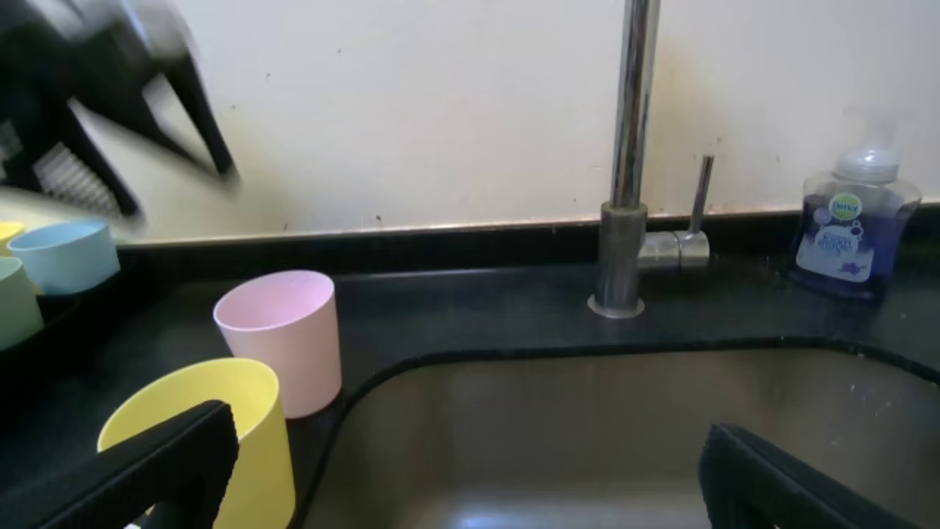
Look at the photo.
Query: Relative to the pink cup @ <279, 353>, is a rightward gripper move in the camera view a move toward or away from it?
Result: away from
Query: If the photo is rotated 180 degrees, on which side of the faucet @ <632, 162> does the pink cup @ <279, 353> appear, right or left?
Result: right
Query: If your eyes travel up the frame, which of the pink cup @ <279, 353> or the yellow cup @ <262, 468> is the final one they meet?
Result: the pink cup
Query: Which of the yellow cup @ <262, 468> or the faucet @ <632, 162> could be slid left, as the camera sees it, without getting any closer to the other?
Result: the yellow cup
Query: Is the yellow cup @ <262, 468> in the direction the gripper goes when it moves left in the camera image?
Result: yes
